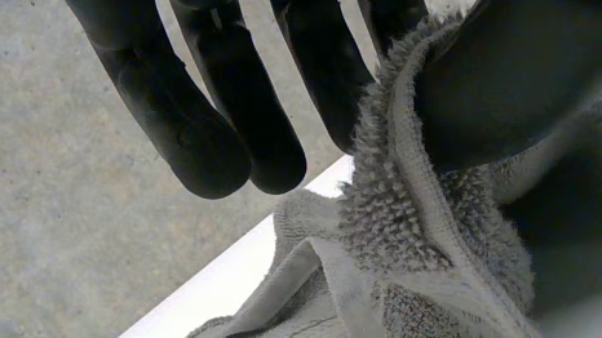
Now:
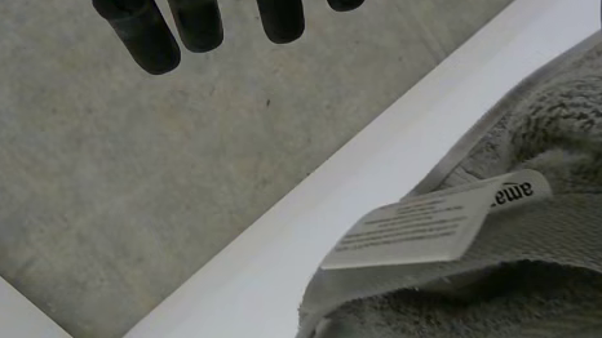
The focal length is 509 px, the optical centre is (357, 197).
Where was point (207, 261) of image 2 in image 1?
[144, 313]
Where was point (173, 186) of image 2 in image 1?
[115, 243]
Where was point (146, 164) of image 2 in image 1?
[90, 222]
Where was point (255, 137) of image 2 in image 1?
[195, 199]
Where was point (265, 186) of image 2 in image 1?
[203, 244]
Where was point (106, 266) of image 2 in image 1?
[44, 318]
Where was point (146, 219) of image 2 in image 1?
[87, 274]
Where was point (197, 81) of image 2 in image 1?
[143, 148]
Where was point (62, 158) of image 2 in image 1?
[8, 215]
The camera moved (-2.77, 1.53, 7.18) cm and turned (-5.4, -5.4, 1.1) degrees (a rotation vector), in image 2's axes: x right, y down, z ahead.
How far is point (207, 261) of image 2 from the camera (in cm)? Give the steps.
In image 1: (144, 313)
Lens distortion: small
With the camera's turn undone = (144, 313) rotated by (5.4, 5.4, -1.1) degrees = (203, 264)
Parallax in x = 203 - 207 = -4 px, too small to triangulate
Depth: about 62.5 cm
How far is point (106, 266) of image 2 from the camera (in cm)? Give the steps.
In image 1: (44, 318)
Lens distortion: small
With the camera's turn undone = (44, 318) rotated by (5.4, 5.4, -1.1) degrees = (113, 269)
Parallax in x = 113 - 106 = 7 px, too small to triangulate
Depth: about 60.0 cm
